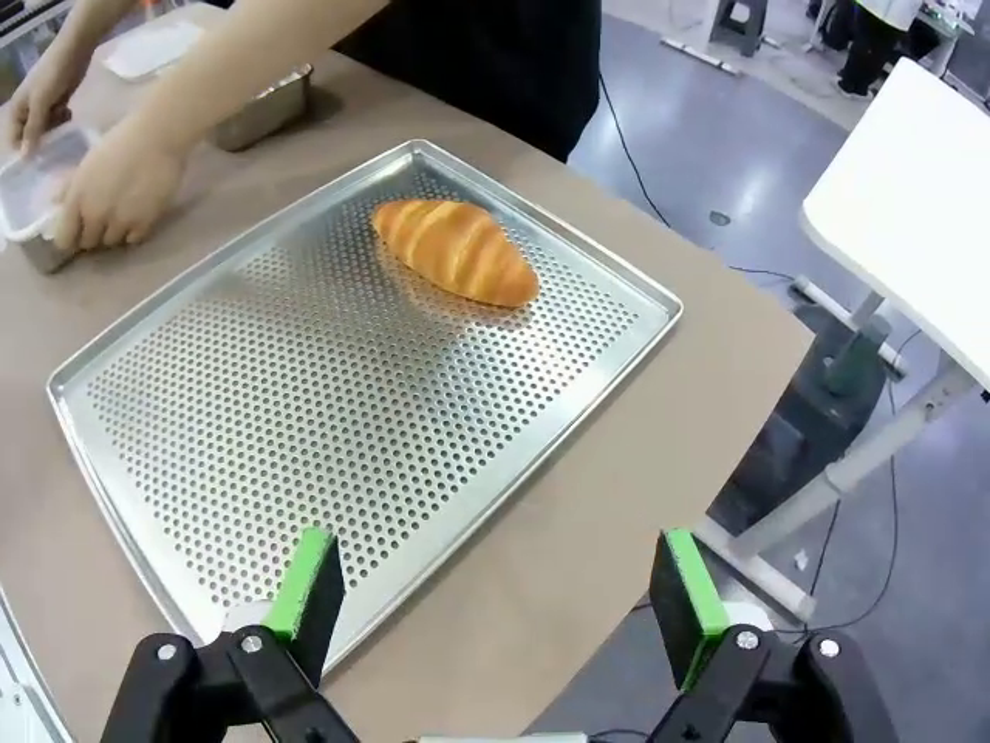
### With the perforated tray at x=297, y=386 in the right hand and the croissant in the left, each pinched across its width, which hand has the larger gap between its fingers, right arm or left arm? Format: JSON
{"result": "right arm"}

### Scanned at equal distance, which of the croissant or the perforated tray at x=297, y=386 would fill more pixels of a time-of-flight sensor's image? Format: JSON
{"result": "the perforated tray"}

